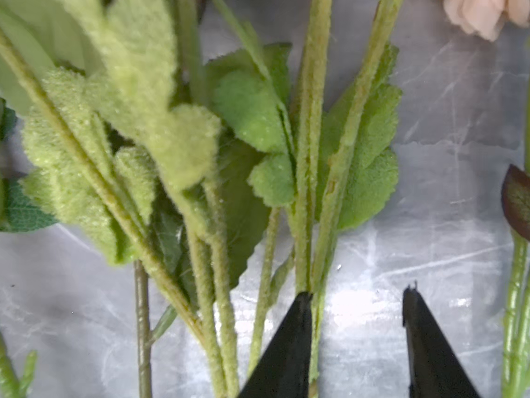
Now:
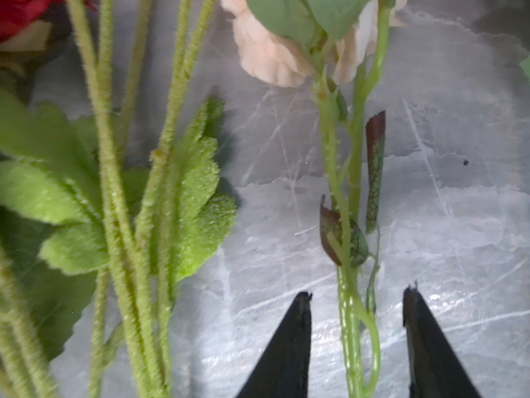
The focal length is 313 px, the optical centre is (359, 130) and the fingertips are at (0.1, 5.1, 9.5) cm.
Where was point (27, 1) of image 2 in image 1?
out of view
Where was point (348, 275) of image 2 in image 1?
out of view
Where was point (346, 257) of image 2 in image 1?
out of view
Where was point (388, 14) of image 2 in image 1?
out of view
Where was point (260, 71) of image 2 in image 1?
[472, 16]
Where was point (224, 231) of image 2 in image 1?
[389, 187]
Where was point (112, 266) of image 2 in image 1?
[298, 204]
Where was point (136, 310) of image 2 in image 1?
[310, 255]
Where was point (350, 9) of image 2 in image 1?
out of view
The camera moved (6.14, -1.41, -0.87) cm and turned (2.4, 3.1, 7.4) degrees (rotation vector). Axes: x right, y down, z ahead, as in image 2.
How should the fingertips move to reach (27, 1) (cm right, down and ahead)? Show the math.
Same point in image 1: out of view, so can't triangulate
Estimated depth ≈ 8.5 cm
Right of the camera ≈ -9.1 cm
Down from the camera ≈ -3.3 cm
From the fingertips = (right, down, depth) − fingertips = (-9.1, -3.3, 8.5) − (0.1, 5.1, 9.5) = (-9.2, -8.4, -1.0) cm
Would the fingertips close on that exact spot? no
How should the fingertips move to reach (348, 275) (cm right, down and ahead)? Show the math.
Same point in image 1: out of view, so can't triangulate
Estimated depth ≈ 10.9 cm
Right of the camera ≈ -0.4 cm
Down from the camera ≈ 4.7 cm
From the fingertips = (right, down, depth) − fingertips = (-0.4, 4.7, 10.9) − (0.1, 5.1, 9.5) = (-0.5, -0.4, 1.4) cm
Would the fingertips close on that exact spot? maybe
